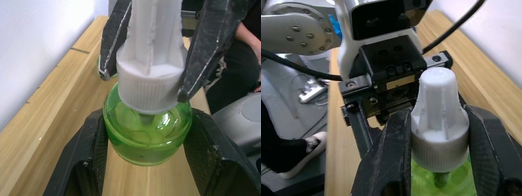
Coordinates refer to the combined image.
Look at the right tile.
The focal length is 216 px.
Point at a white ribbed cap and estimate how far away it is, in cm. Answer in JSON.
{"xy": [436, 114], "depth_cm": 8.3}
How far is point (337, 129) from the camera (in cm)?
31.1
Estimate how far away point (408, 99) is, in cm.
15.4
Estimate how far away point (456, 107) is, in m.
0.085
